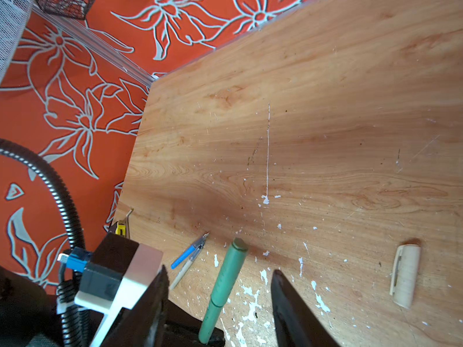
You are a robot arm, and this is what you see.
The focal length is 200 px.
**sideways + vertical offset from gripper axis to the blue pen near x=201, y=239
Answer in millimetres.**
left by 32 / down by 201

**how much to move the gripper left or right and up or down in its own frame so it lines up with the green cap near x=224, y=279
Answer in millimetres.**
right by 5 / down by 36

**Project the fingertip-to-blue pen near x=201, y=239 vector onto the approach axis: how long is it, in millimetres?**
224

